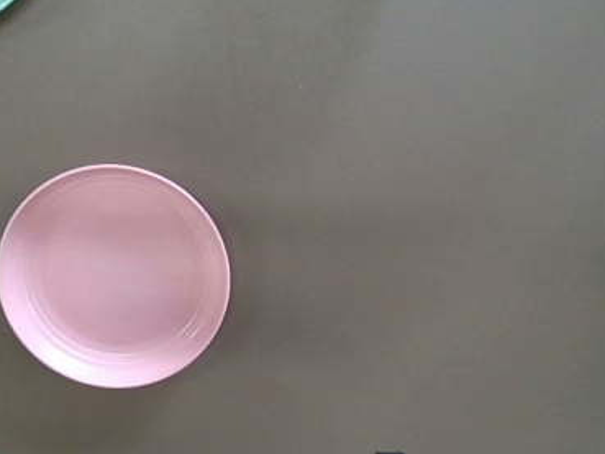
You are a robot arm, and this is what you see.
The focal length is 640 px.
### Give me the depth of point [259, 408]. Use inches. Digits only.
23.2

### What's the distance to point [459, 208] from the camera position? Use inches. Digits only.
22.5

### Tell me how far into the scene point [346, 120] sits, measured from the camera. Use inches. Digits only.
21.3

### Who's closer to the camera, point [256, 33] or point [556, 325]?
point [256, 33]

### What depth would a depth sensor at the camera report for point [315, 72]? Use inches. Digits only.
20.9

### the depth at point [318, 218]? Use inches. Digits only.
22.0

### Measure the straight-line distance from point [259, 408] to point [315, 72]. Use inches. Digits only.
12.1

